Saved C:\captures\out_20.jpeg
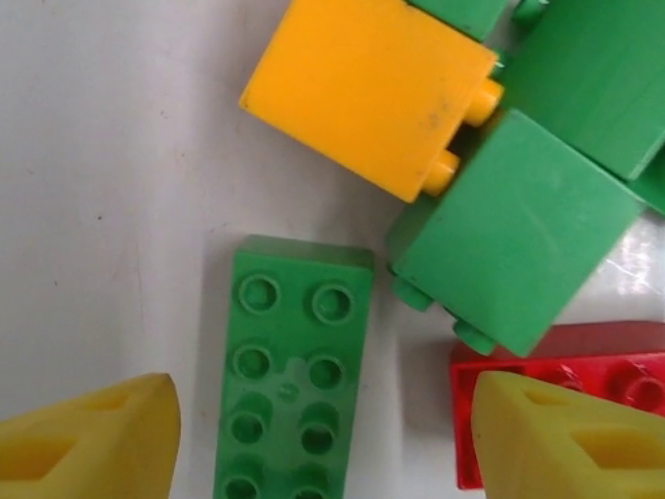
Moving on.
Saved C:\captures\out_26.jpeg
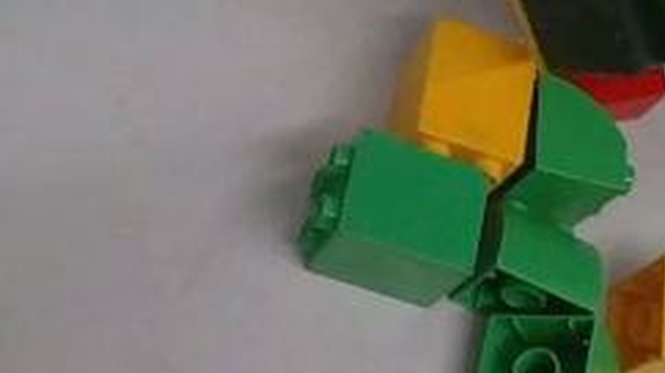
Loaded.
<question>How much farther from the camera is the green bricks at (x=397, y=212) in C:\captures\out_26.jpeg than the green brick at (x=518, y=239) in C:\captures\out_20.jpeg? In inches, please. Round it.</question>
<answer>7</answer>
